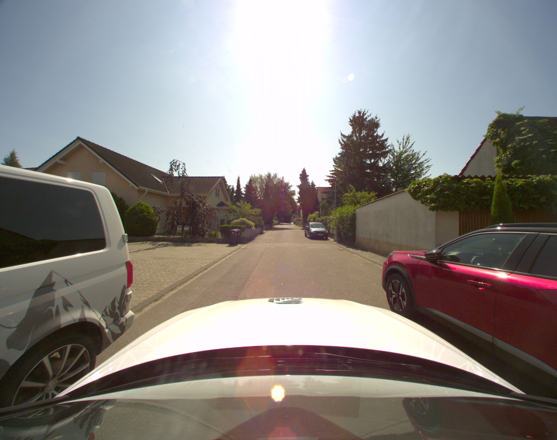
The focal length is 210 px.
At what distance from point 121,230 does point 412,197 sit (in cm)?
752

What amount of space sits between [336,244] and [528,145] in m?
9.10

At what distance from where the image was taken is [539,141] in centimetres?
669

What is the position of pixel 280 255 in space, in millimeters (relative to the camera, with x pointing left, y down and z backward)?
(74, 1566, -9008)

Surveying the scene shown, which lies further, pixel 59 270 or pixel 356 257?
pixel 356 257

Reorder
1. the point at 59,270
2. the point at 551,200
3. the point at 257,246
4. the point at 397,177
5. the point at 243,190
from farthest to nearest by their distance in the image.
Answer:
the point at 243,190
the point at 397,177
the point at 257,246
the point at 551,200
the point at 59,270

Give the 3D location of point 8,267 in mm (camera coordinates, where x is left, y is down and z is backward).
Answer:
(1692, 297, -1289)

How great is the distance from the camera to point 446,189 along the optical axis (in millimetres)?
5336

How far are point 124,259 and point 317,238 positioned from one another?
16169mm

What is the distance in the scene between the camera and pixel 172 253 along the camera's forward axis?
13.2 meters

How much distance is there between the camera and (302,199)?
4392cm

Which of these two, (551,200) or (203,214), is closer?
(551,200)

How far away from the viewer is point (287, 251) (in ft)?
33.0

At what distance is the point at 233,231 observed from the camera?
13063 millimetres

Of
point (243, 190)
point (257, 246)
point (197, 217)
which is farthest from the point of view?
point (243, 190)

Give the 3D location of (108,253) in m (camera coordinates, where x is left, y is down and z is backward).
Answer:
(1.67, 0.33, -2.00)

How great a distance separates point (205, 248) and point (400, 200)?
31.1 feet

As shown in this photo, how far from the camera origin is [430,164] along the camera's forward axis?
93.0ft

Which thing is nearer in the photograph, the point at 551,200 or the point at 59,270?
the point at 59,270

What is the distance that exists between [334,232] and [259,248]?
7.04m

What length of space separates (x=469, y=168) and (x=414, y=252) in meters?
9.55

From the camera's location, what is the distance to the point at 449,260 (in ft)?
8.41

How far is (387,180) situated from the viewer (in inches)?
1261
